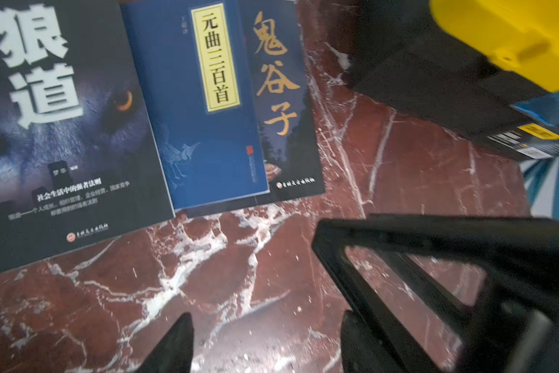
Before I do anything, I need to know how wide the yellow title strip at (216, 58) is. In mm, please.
I'd say 30 millimeters.

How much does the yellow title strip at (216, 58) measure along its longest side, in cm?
Somewhere around 9.2 centimeters.

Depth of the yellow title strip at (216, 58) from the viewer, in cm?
Around 22.5 centimeters.

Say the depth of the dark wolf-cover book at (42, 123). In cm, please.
Around 19.8 centimeters.

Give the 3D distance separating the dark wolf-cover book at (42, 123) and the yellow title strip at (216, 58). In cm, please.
About 15.2 centimeters.

